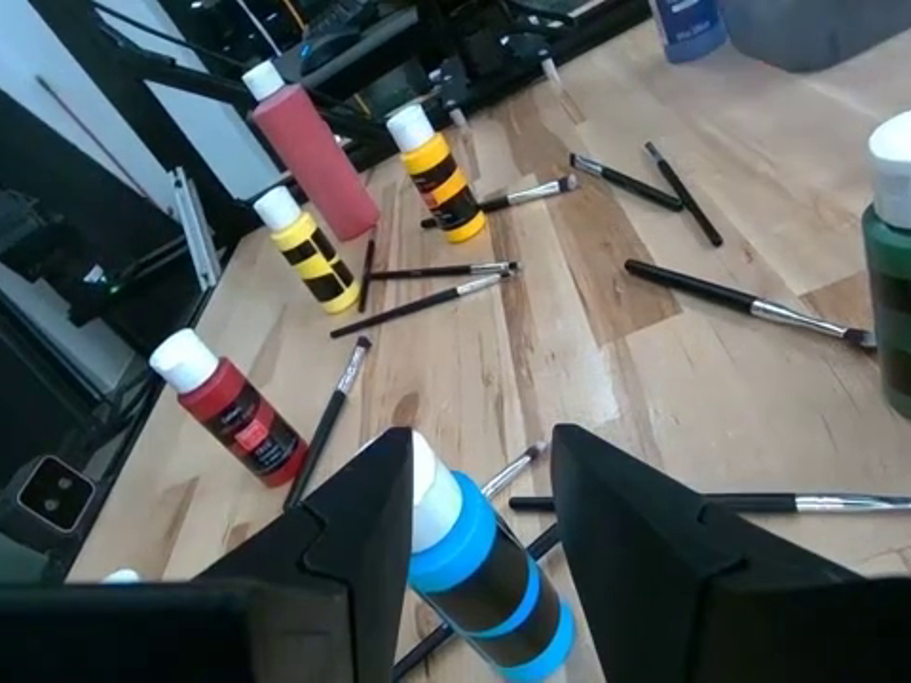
estimated width of the red bottle at pixel 289,120 (cm): 4.8
est. length of the red bottle at pixel 289,120 (cm): 16.5
measured depth of the blue bottle at pixel 693,38 (cm): 49.8
